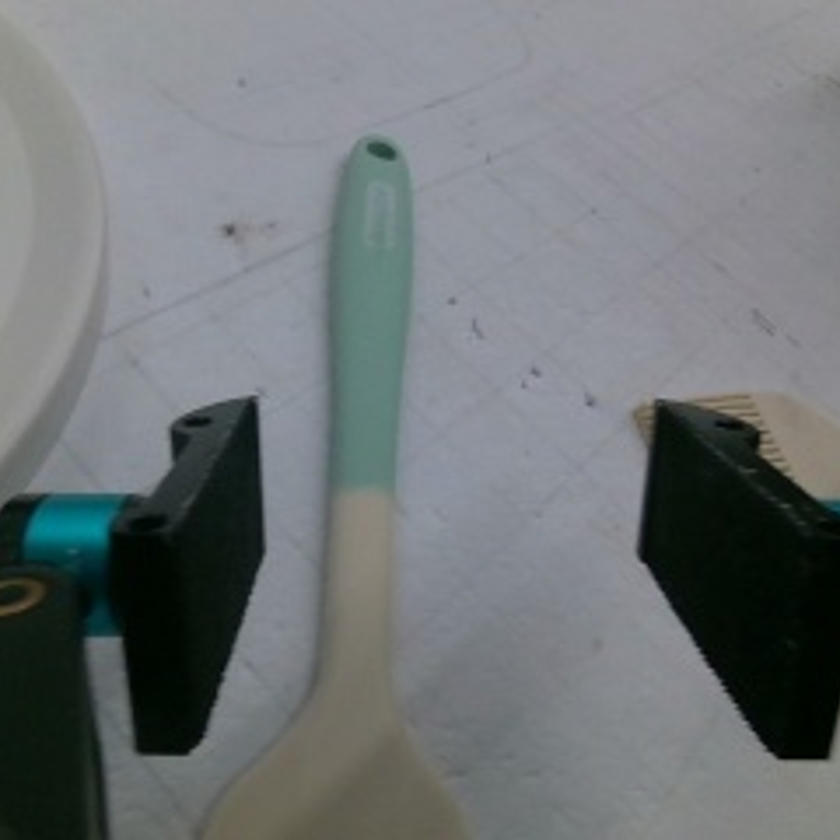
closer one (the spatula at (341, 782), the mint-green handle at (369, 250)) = spatula
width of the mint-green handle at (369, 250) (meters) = 0.016
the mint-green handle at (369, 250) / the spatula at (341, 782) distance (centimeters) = 11.0
